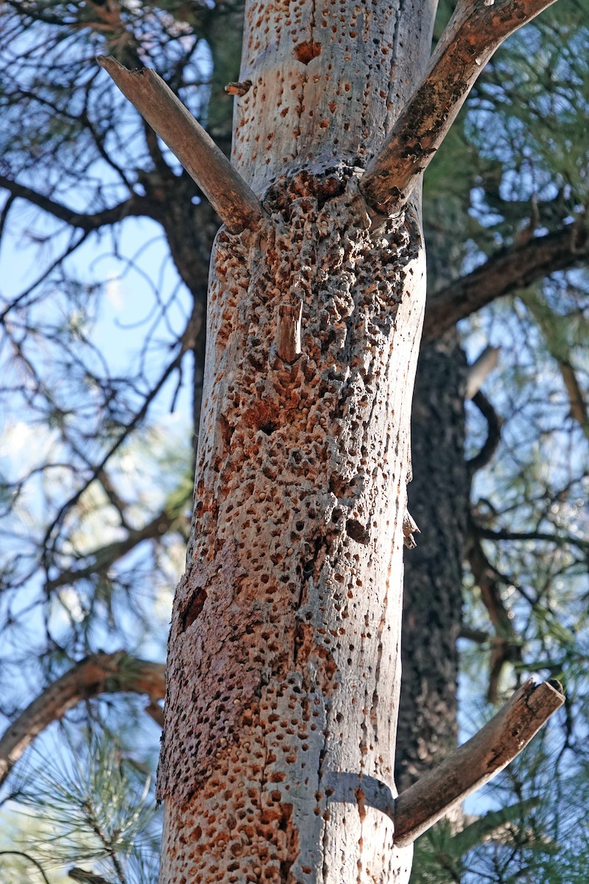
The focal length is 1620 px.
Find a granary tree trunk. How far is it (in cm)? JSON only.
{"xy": [302, 476], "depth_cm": 276.2}
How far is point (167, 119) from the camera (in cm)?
286.7
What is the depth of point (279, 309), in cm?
286.2
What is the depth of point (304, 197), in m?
2.948
